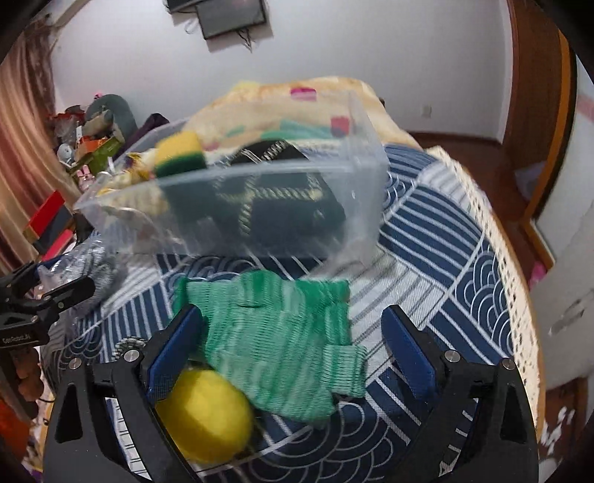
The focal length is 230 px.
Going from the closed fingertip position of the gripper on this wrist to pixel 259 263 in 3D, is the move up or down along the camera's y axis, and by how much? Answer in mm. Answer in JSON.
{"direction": "up", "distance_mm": 25}

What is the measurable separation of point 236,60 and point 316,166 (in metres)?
1.524

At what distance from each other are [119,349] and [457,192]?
295 millimetres

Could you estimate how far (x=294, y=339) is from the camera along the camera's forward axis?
3.50 inches

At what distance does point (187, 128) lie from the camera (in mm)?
236

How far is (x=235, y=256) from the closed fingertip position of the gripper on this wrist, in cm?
6.0

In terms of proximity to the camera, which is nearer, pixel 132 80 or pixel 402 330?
pixel 402 330

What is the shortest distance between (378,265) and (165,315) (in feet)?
0.485

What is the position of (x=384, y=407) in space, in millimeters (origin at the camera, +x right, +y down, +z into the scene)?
(45, 78, 84)

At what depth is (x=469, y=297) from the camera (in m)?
0.105

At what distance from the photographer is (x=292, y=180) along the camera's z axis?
10.1 cm

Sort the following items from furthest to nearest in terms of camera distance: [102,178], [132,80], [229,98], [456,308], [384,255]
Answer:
[132,80]
[229,98]
[102,178]
[384,255]
[456,308]

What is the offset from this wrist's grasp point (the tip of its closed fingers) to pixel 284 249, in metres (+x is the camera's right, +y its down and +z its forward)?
(-0.005, -0.035, 0.017)

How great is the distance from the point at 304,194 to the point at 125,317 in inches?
6.46

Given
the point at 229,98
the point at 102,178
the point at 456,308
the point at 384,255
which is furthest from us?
the point at 229,98

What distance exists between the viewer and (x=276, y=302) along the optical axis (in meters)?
0.103

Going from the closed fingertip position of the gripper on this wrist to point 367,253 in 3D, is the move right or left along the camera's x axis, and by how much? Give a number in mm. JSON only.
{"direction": "right", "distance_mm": 45}

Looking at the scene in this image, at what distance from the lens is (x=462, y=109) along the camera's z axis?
3.810 feet

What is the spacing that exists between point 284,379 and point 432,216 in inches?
5.84

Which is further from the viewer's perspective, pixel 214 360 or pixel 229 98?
pixel 229 98

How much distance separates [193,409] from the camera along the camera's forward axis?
69 mm

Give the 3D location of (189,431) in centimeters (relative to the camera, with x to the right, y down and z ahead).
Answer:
(-4.0, 7.3, 6.2)

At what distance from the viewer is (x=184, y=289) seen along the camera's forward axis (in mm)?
128

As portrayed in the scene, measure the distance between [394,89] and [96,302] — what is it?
1.749 m

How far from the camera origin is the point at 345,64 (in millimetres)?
1074

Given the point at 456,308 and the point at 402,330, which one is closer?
the point at 402,330

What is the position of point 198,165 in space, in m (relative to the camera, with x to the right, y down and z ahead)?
(-0.053, -0.047, 0.121)
